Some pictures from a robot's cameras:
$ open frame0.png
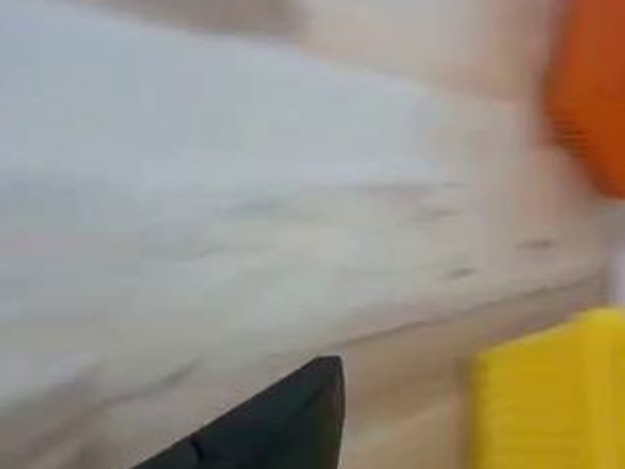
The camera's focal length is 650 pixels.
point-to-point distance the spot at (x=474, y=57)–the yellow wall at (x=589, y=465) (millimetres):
189
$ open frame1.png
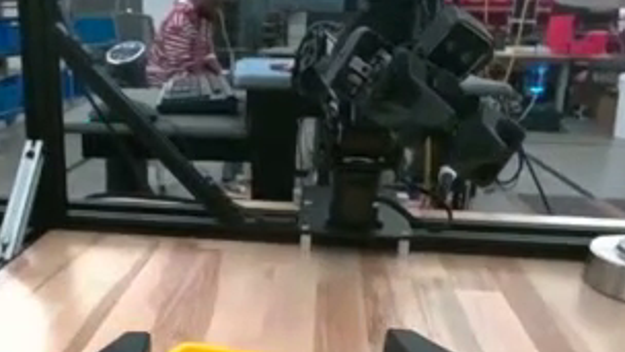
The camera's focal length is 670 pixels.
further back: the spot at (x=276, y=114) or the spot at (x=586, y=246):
spot at (x=276, y=114)
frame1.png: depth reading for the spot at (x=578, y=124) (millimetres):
4811
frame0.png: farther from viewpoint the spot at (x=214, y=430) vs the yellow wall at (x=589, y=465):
yellow wall at (x=589, y=465)
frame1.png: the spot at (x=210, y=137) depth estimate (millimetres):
1280
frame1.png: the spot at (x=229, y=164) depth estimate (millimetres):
1300
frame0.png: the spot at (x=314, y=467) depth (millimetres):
88
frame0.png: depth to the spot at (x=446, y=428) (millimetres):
247
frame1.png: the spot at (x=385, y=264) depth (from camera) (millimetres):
748
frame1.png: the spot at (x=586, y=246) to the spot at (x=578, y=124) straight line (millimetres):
4267
